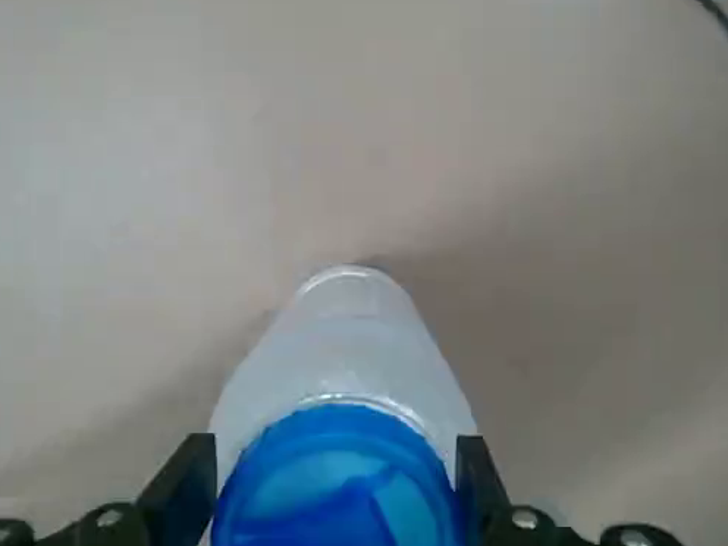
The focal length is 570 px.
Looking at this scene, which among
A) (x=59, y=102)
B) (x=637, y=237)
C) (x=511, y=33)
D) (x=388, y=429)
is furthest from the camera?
(x=637, y=237)

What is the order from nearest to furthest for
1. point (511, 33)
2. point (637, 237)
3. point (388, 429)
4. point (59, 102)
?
point (388, 429), point (59, 102), point (511, 33), point (637, 237)

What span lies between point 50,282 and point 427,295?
0.268 metres

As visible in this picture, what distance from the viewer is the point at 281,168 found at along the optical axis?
40.4cm

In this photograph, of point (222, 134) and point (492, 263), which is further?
point (492, 263)

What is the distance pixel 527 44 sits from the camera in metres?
0.413

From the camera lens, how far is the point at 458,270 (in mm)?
427

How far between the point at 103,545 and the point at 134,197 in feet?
1.101

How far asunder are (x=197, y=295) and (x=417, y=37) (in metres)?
0.242

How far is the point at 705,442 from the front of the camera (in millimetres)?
468

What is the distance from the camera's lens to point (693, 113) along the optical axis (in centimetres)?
43.4

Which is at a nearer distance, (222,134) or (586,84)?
(222,134)

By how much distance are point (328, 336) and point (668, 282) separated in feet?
1.169

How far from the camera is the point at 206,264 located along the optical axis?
0.405 m

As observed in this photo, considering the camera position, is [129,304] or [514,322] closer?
[129,304]

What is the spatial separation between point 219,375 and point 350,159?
7.20 inches

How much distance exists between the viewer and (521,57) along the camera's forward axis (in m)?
0.414

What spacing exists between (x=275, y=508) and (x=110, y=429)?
32.8cm

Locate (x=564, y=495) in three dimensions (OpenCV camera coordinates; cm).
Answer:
(16.2, 18.0, 45.9)

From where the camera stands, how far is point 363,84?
1.324 feet

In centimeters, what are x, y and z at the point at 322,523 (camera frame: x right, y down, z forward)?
(-1.0, 5.8, 13.2)

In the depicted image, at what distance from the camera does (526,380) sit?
0.444 m

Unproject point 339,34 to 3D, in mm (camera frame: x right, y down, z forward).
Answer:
(-17, -167, 398)
